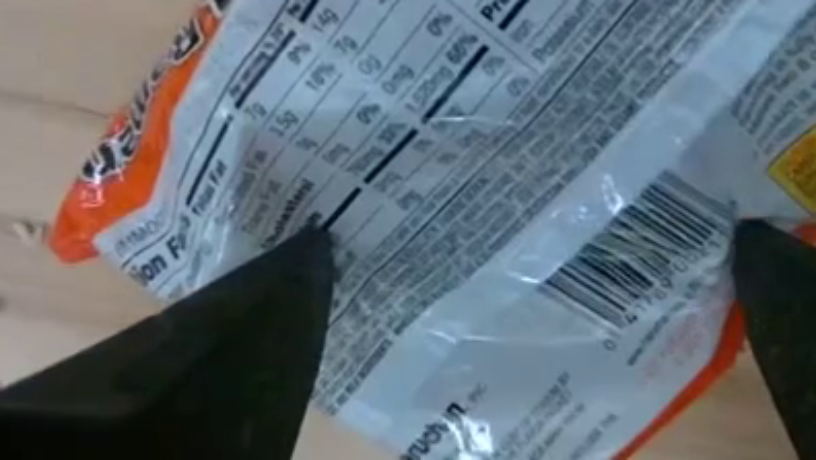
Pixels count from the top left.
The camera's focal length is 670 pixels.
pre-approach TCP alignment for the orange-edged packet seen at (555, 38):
0.001 m to the right, 0.037 m up.
